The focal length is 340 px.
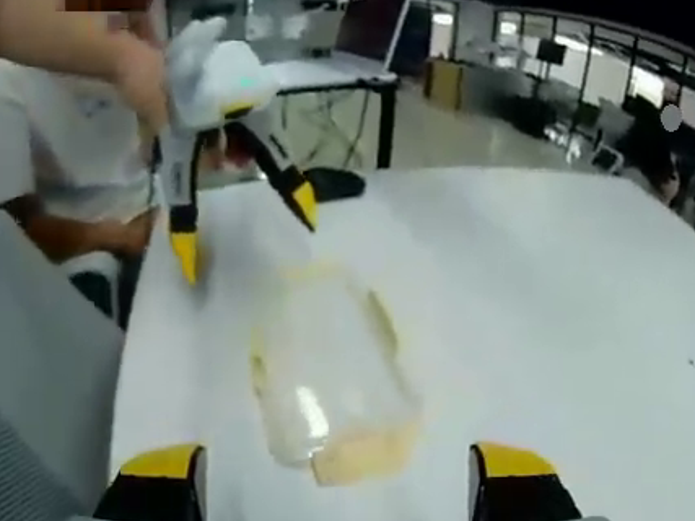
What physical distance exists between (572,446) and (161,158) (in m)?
0.39

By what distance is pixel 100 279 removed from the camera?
1.589ft

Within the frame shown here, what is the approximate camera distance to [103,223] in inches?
21.26

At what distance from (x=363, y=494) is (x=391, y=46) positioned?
59.3 centimetres

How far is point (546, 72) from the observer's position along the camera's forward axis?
3.56 m

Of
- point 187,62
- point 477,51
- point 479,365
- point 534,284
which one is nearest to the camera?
point 187,62

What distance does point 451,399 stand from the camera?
0.23 metres

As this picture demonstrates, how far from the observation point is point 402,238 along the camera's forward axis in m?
0.40

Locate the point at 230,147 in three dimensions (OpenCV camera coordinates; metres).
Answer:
(-0.107, -0.106, 0.296)

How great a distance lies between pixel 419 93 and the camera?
4628mm

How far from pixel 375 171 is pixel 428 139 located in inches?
111.44

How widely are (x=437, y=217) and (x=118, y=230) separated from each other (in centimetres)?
55.9

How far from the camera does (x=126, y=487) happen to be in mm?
65

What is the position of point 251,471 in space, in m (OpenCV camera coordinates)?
(-0.061, 0.134, 0.185)

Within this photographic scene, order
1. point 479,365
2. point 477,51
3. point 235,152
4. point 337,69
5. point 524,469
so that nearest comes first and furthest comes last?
point 524,469 < point 479,365 < point 235,152 < point 337,69 < point 477,51

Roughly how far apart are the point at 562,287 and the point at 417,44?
5.13m

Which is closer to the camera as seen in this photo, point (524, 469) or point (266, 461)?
point (524, 469)

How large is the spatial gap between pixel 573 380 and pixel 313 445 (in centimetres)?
22.9

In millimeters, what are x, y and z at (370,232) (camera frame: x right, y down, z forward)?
(27, -34, 411)

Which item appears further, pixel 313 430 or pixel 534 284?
pixel 534 284

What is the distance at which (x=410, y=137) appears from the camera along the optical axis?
3072 millimetres

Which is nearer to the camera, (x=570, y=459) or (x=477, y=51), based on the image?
(x=570, y=459)

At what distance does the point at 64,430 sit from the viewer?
0.16m
